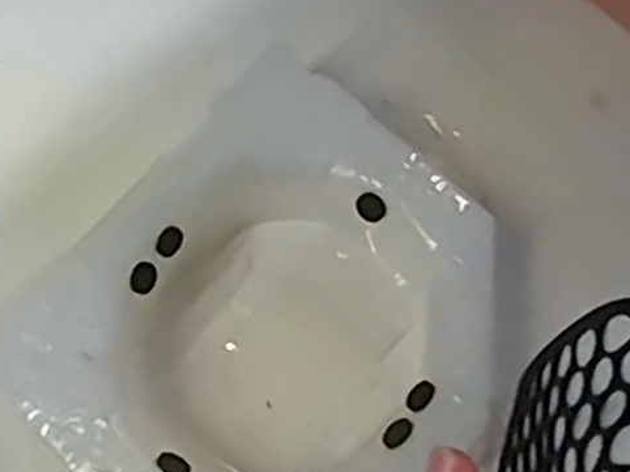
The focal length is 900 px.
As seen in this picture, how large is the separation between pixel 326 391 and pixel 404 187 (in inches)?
2.97

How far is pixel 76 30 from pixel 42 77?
2.4cm

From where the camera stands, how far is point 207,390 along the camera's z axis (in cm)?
30.8

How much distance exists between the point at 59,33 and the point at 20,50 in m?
0.017

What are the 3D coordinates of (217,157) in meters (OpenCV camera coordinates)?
(-0.033, -0.026, 0.302)

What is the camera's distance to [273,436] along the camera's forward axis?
303 mm

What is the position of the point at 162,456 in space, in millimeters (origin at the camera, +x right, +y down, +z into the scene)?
(-46, 66, 270)

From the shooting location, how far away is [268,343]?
1.032 ft

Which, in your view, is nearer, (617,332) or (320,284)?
(617,332)

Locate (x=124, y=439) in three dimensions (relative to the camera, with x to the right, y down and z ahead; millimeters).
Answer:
(-56, 60, 267)

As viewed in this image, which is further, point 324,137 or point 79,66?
point 79,66

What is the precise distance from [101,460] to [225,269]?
0.274ft

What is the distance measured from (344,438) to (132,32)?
0.183m

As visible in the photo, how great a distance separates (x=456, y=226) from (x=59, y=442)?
0.458 feet

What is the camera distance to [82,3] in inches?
14.50

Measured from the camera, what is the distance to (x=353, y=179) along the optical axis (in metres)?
0.299

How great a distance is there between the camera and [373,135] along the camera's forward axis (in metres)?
0.305

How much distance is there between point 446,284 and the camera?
286 millimetres

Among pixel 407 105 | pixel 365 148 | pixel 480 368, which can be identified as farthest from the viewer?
pixel 407 105

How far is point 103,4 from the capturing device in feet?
1.209

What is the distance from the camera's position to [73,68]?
1.177 ft

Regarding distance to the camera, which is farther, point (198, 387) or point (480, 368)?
point (198, 387)

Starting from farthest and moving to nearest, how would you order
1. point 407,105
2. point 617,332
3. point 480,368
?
point 407,105
point 480,368
point 617,332
